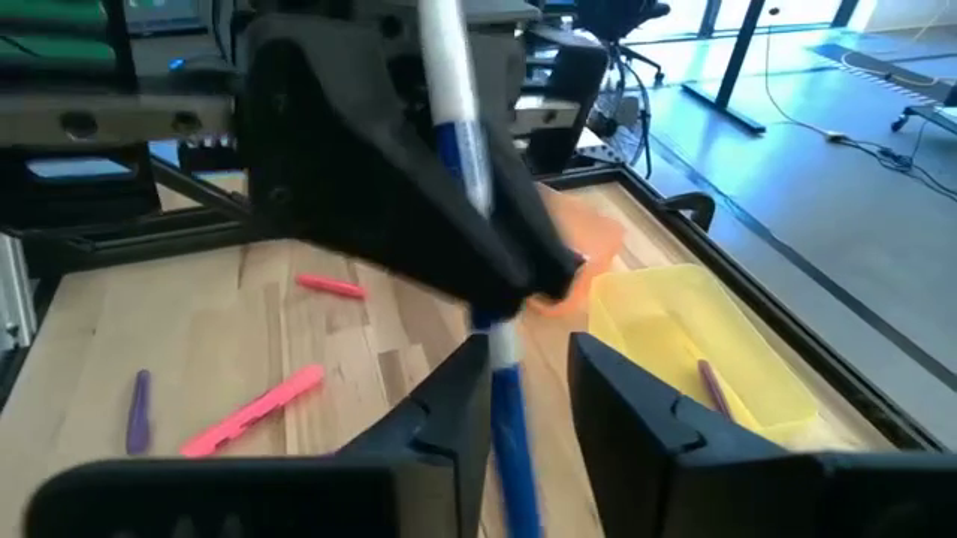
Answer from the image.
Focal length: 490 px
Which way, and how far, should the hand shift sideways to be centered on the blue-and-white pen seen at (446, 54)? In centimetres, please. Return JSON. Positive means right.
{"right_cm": -1.9}
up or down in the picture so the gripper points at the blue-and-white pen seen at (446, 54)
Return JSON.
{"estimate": "up"}
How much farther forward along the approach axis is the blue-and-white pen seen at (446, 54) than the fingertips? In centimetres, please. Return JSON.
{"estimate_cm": 1.6}
